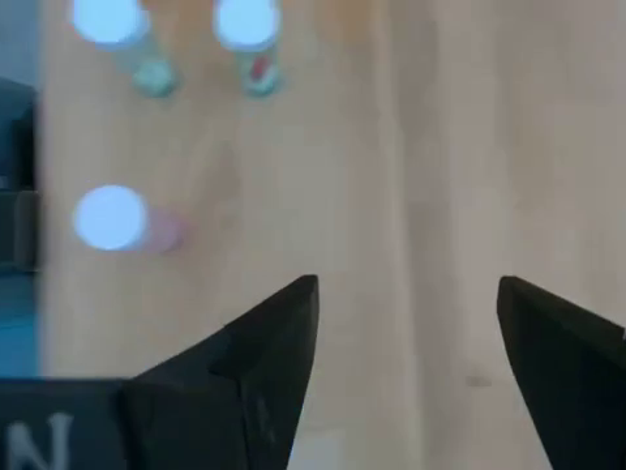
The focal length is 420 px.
**Question:** Laying a cloth over one half of the frame, right or left, which half leaves the small white-capped bottle seen at column 112, row 24 covered?
**Answer:** Left.

**Question:** Pulling the small white-capped bottle seen at column 112, row 24 toward the side edge of the photo it's farthest from: left or right?
**Answer:** Right.

**Question:** Is the white cap seen at column 110, row 214 closer to the left or right edge of the photo?
**Answer:** Left.

**Question:** Would cropping away the left half of this picture keep the white cap seen at column 110, row 214 in view?
**Answer:** No.

